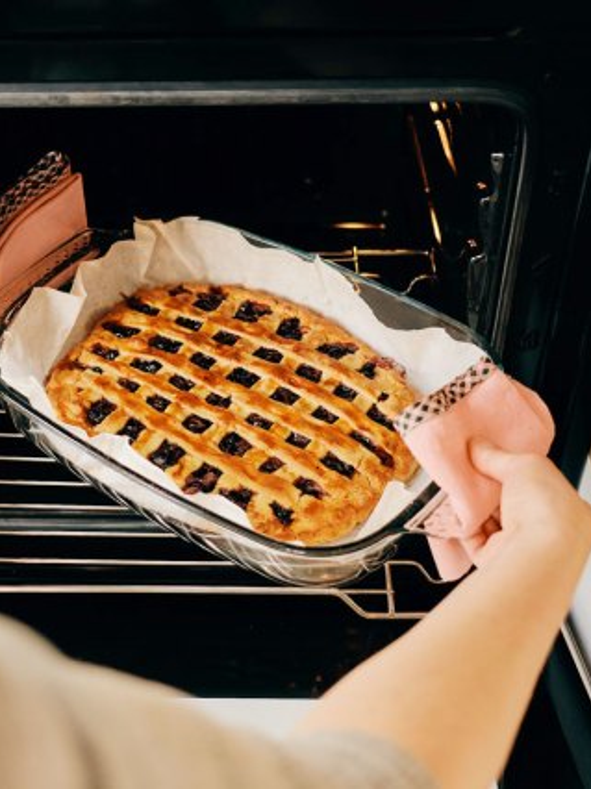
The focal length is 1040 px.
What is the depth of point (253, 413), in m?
1.104
